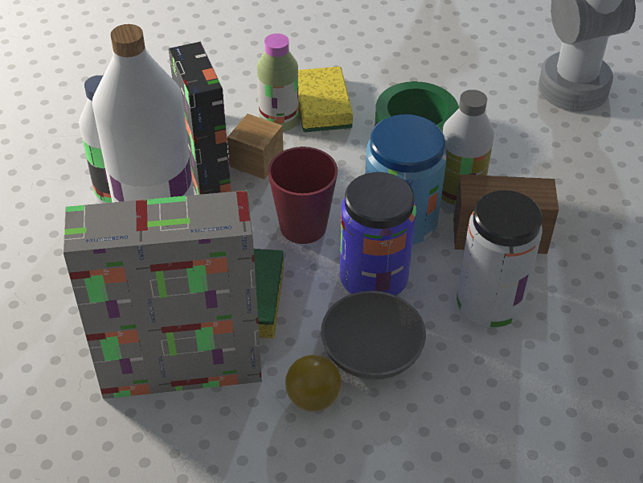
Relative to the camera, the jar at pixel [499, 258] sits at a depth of 1019mm.
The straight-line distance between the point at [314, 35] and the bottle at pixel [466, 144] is 405mm.
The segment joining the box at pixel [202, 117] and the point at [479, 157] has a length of 315mm.
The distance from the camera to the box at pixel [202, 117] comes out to 1132mm.
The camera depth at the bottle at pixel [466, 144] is 1142mm.
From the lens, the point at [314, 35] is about 1458mm away.
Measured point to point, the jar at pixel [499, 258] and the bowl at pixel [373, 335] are 168mm apart.
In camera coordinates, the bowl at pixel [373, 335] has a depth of 1097mm.
